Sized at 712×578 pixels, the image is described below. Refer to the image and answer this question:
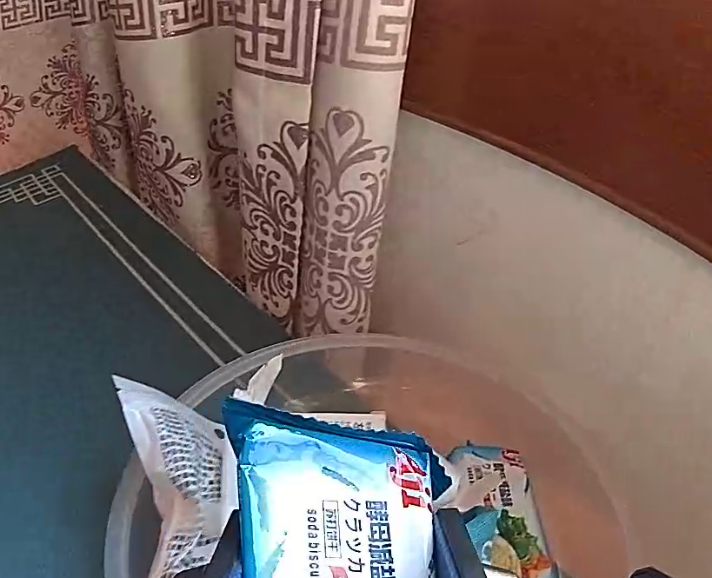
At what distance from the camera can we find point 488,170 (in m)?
0.244

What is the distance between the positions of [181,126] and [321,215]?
0.435 feet

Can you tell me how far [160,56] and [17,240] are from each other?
0.645ft

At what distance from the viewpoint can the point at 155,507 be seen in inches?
7.35

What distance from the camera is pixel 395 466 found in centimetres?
11.6

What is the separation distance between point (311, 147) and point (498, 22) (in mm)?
110

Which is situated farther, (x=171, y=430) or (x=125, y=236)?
(x=125, y=236)

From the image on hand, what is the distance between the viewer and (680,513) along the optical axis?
21.2 cm

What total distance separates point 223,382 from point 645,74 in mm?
222

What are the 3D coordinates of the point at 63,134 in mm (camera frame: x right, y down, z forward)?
(-354, -206, 575)

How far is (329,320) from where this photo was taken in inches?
11.92

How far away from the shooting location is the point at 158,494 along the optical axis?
169 mm

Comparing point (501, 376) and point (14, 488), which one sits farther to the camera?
point (501, 376)

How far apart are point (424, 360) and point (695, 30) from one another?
20.6 centimetres

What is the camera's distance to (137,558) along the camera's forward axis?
6.53 inches

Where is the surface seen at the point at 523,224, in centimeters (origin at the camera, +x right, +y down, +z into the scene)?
(7.8, -3.2, 24.2)

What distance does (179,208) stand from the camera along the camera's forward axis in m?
0.366

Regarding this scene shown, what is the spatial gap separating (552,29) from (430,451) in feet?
0.556

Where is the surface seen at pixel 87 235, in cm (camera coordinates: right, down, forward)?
(-21.0, -5.0, 38.5)

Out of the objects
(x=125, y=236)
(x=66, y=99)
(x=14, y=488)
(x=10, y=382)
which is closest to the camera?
(x=14, y=488)

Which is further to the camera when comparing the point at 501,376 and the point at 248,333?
the point at 248,333

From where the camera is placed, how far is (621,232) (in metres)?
0.205

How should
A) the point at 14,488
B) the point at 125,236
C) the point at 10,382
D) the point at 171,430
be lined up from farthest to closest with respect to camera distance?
the point at 125,236 > the point at 10,382 > the point at 14,488 > the point at 171,430
